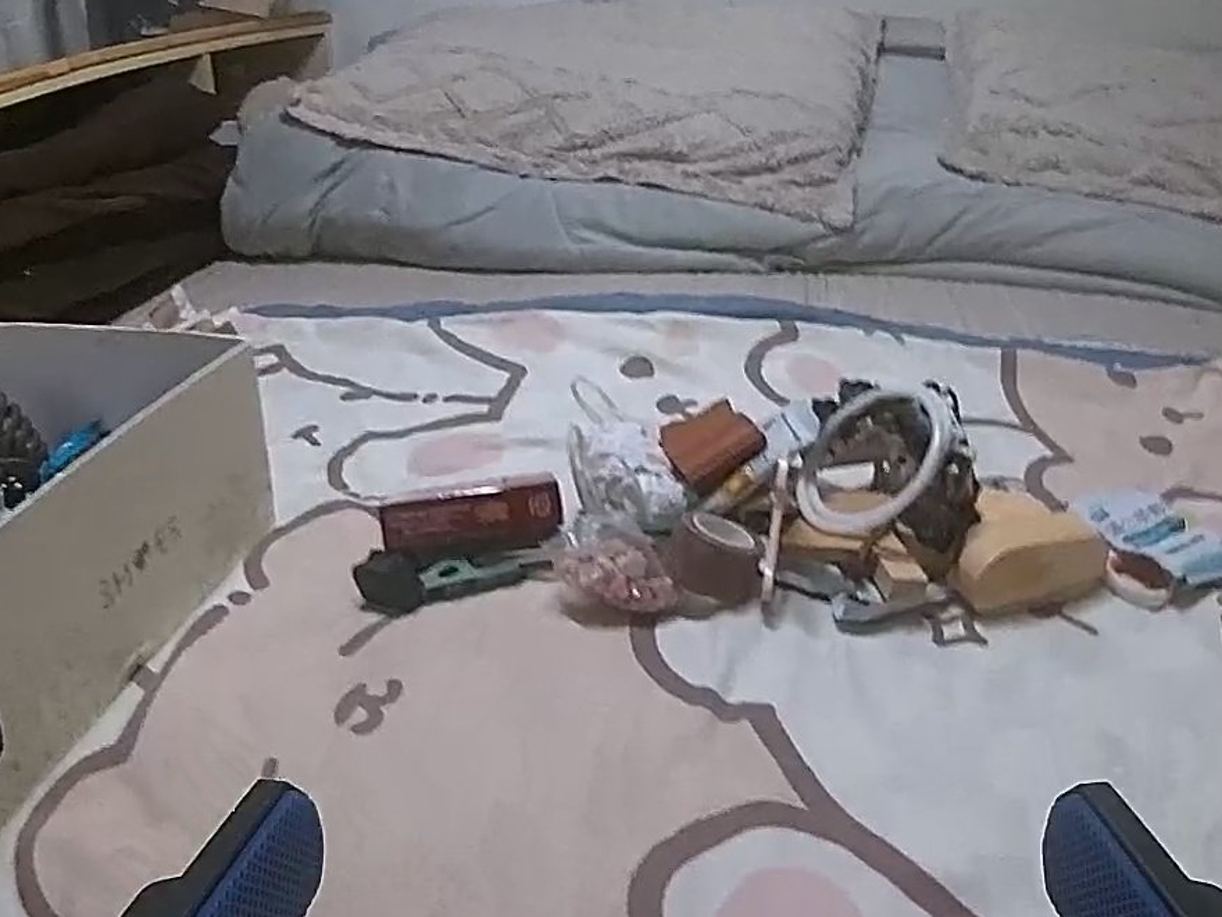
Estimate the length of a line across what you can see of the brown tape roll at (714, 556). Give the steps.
Real size ≈ 4.1 cm
Opposite edges: (672, 540), (757, 577)
Apparent size = √((757 − 672)² + (577 − 540)²) = 93 px
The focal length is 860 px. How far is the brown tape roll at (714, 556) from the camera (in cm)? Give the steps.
Depth = focal length × real size ÷ apparent size = 860 × 4.1 ÷ 93 = 37.9 cm
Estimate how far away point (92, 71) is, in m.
0.715
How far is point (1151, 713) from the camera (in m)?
0.314
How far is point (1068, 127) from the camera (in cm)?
82.1
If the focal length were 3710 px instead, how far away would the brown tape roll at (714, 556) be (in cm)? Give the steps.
Depth = focal length × real size ÷ apparent size = 3710 × 4.1 ÷ 93 = 163.6 cm
